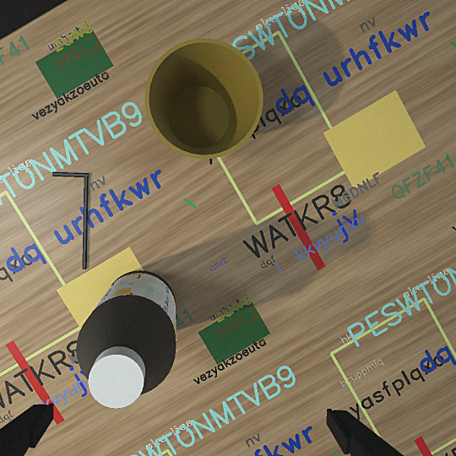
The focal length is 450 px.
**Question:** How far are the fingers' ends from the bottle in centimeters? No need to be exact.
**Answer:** Approximately 12cm

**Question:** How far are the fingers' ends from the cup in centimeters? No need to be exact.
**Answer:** Approximately 30cm

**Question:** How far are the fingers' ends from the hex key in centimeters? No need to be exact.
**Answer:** Approximately 27cm

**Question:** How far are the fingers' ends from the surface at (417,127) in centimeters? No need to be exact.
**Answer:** Approximately 36cm

